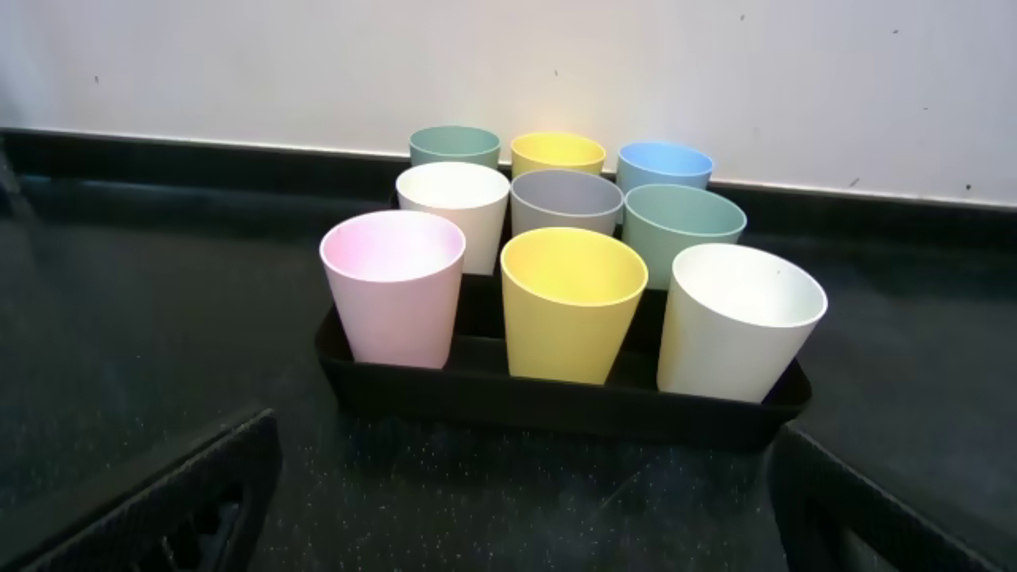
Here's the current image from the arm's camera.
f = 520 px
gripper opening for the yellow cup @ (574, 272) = 6 cm
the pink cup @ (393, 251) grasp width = 7 cm
